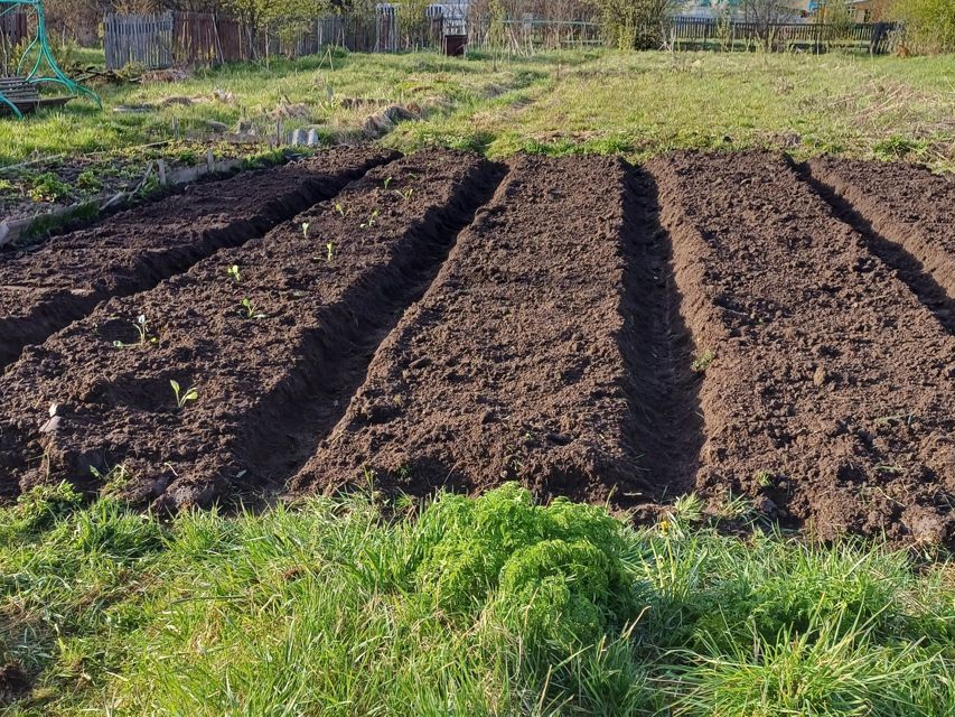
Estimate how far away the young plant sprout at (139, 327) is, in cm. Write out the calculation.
Edge pixels: (112, 343), (156, 337)
Actual size ≈ 29.9 cm
Size in the image = √((156 - 112)² + (343 - 337)²) = 44 px
Focal length ≈ 930 px
Distance from the camera = focal length × actual size / size in the image = 930 × 29.9 / 44 = 632.0 cm
